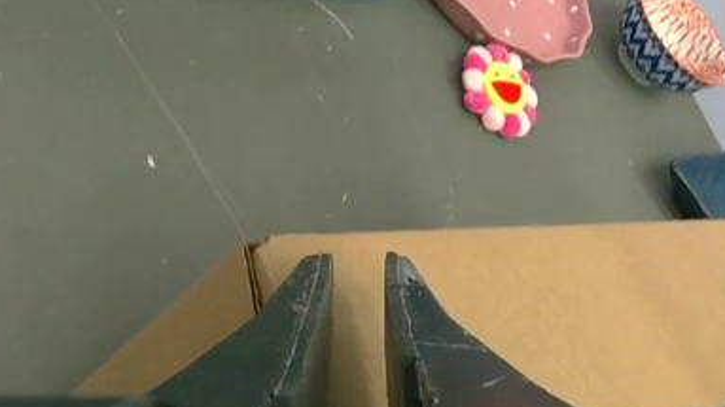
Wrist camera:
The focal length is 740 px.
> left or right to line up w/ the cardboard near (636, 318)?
right
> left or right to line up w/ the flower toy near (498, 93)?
right
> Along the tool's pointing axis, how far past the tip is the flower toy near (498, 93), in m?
0.305 metres
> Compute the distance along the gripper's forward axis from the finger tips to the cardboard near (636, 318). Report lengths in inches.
0.9 inches
